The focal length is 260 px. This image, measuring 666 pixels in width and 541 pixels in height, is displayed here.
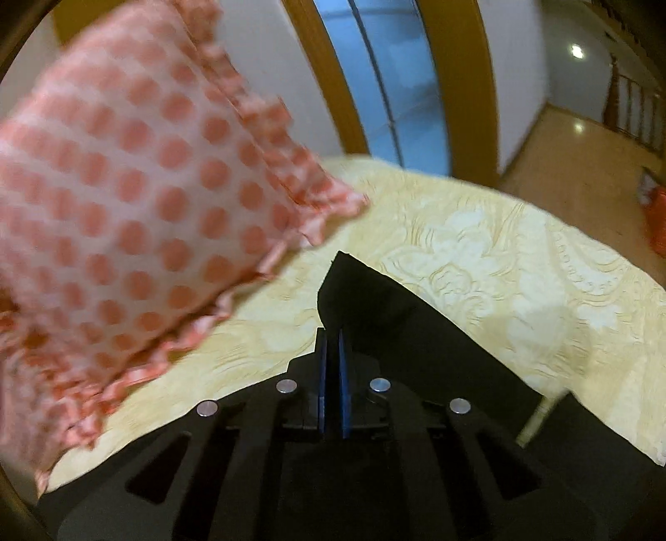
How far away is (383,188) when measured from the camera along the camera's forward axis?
0.262 metres

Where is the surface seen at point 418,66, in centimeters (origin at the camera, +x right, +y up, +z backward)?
(38.9, 93.8, -84.5)

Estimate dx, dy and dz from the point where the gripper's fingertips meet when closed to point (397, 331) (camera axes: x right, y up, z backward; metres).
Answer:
(0.038, 0.001, -0.019)

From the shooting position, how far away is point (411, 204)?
0.758 feet

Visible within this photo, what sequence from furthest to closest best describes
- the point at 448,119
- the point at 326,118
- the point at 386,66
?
the point at 448,119 > the point at 386,66 > the point at 326,118

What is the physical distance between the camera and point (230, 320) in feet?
0.695

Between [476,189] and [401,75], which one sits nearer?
[476,189]

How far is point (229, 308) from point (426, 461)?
209 millimetres

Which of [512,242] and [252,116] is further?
[252,116]

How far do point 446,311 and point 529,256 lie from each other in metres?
0.083

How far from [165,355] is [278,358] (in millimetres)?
136

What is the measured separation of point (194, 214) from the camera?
0.184 meters

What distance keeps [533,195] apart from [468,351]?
5.305ft

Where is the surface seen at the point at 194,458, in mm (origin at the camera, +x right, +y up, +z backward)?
(-33, -45, -43)

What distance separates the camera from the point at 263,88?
0.328 m

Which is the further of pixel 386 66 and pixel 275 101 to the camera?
pixel 386 66

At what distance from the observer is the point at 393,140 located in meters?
0.989

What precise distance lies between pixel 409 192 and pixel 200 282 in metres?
0.218

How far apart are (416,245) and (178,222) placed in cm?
19.2

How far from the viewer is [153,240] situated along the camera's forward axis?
0.170m

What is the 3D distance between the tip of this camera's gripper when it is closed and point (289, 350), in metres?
0.057

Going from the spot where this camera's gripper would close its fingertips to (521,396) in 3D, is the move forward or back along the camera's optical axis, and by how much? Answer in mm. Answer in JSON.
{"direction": "back", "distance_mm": 32}

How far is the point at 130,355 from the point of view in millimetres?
197

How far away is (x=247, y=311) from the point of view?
212 millimetres

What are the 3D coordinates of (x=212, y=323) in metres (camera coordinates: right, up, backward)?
(-0.110, -0.047, -0.215)

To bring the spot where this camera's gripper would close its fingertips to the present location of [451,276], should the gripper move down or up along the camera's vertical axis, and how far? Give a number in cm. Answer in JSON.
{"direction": "up", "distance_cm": 3.3}

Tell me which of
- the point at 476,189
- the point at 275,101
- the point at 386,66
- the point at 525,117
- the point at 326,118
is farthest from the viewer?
the point at 525,117
